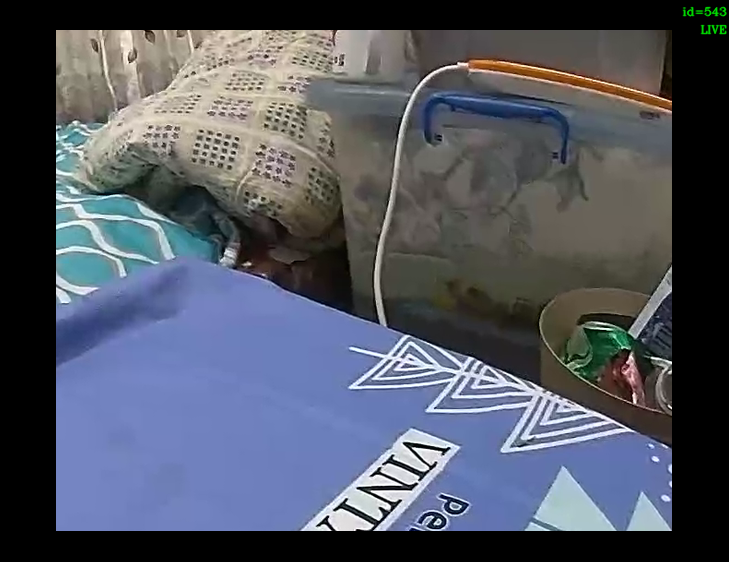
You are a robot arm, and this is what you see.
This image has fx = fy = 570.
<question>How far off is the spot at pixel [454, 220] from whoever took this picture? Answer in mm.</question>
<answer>646 mm</answer>
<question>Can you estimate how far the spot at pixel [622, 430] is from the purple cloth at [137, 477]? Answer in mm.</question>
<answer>317 mm</answer>
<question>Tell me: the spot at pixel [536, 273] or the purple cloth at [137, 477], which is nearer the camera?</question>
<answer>the purple cloth at [137, 477]</answer>
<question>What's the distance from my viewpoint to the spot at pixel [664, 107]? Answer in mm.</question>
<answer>530 mm</answer>
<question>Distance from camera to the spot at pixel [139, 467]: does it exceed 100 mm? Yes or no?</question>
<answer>yes</answer>
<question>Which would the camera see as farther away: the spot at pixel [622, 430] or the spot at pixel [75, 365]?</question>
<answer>the spot at pixel [75, 365]</answer>
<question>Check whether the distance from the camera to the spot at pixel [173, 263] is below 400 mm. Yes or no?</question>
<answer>no</answer>
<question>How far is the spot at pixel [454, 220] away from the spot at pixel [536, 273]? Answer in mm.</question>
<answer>110 mm</answer>
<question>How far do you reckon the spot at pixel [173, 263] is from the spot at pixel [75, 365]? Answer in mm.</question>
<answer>159 mm</answer>
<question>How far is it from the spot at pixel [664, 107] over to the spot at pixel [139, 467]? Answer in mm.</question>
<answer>600 mm</answer>
